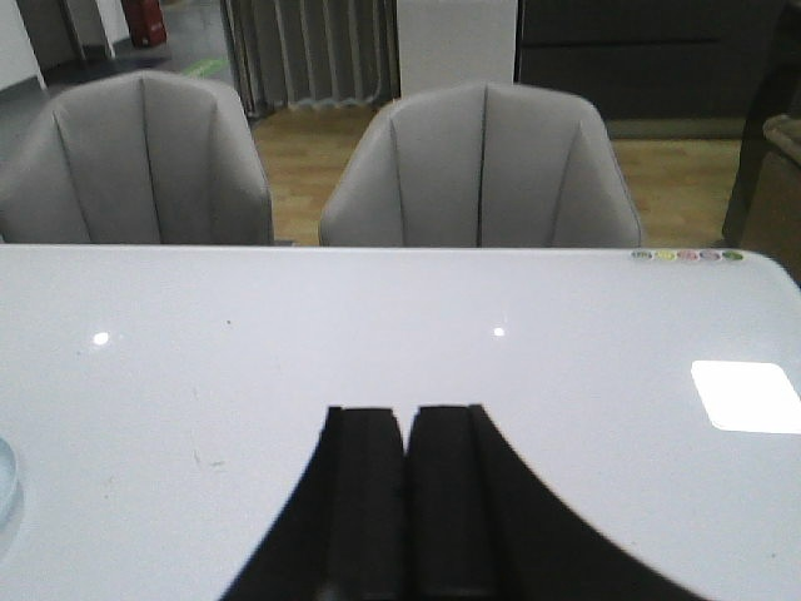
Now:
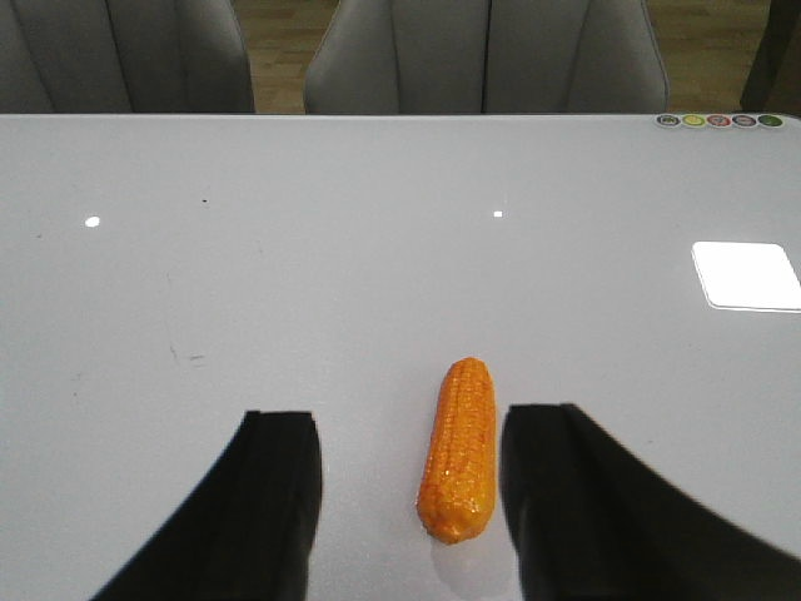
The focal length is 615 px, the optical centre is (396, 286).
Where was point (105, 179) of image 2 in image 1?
[141, 304]
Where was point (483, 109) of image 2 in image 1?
[479, 243]
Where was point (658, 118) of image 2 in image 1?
[633, 253]
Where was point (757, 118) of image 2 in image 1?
[721, 253]
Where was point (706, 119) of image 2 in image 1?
[676, 254]
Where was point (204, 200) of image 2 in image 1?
[226, 322]
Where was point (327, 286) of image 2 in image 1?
[338, 400]
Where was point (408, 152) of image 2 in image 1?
[411, 280]
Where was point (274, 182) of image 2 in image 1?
[292, 306]
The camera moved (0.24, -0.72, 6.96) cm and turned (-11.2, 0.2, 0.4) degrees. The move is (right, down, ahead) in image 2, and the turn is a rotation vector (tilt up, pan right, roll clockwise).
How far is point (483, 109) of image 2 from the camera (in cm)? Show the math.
In image 1: (479, 243)
Lens distortion: small
Without the rotation = (479, 243) rotated by (11.2, -0.2, -0.4) degrees = (479, 118)
Parallax in y = 118 − 109 = 9 px, too small to triangulate
Depth ≈ 92.9 cm
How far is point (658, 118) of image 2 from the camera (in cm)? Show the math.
In image 1: (633, 253)
Lens distortion: small
Without the rotation = (633, 253) rotated by (11.2, -0.2, -0.4) degrees = (637, 128)
Parallax in x = 637 − 658 = -21 px
Pixels from centre = 637 − 396 = 241 px
Depth = (focal length × move right − pixels from centre × move ahead) ÷ parallax = (615 × 0.24 − 241 × 6.96) ÷ (-21) = (147.6 − 1677.36) ÷ (-21) = -1529.76 ÷ (-21) = 72.8 cm
